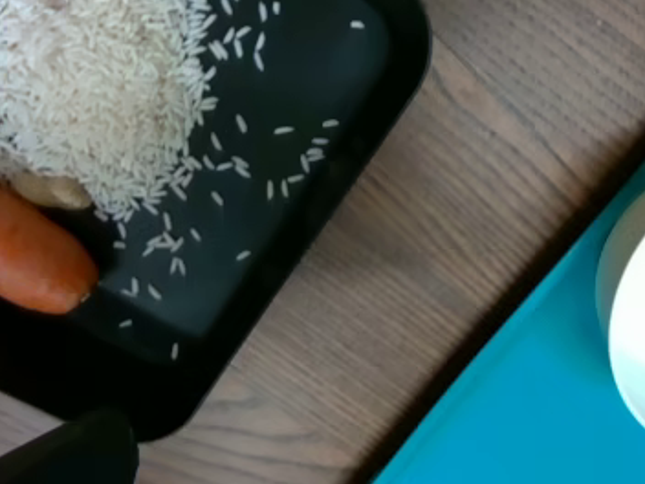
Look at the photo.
What distance is there between the spot at pixel <565, 244> and the spot at pixel <109, 66> (millimetres)? Roughly is fine.
184 millimeters.
Range to the spot at pixel <638, 153> (millimetres)? Roughly is fine.
223 millimeters.
Is the distance from the camera to the spot at pixel <541, 65> greater than the distance to the spot at pixel <387, 475>? Write 1 for yes and 0 for no.
0
I want to know how far the spot at pixel <618, 52> is from the camera. (in millimetres) Roughly is fine.
212 millimeters.
How far away from the viewer does the spot at pixel <264, 114> sit (millimetres)? Roughly is fine.
225 millimeters.
please estimate depth for the spot at pixel <109, 66>
(in millimetres) Roughly is fine.
215 millimeters.
What distance is the spot at pixel <565, 244> from the camera at (millimetres)? Roughly is fine.
236 millimeters.
